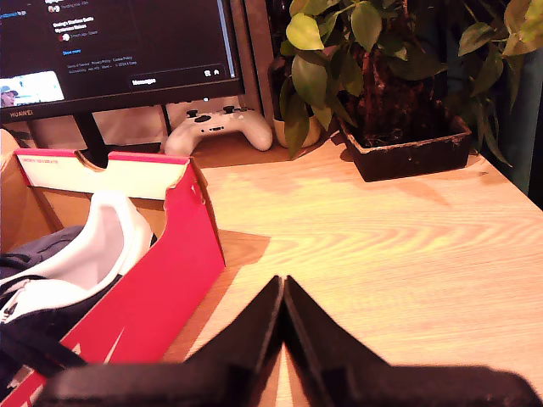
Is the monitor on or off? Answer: Switched on
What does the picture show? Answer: A wooden desk with an open red box holding footwear, a monitor, a white game controller and a leafy plant in a dark planter, with black gripper fingers in front.
Camera distance of the point at (x=76, y=253), in mm? Answer: 279
I'd like the distance from the camera to the spot at (x=487, y=189). (in mm) Answer: 400
Let me know whether the point at (x=373, y=58) is farther from the camera than 300 millimeters. Answer yes or no. Answer: Yes.
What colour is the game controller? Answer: White
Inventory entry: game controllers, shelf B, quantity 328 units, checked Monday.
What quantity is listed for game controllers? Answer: The listed quantity is 328 units.
distance camera the spot at (x=456, y=208)
(in mm) Answer: 381
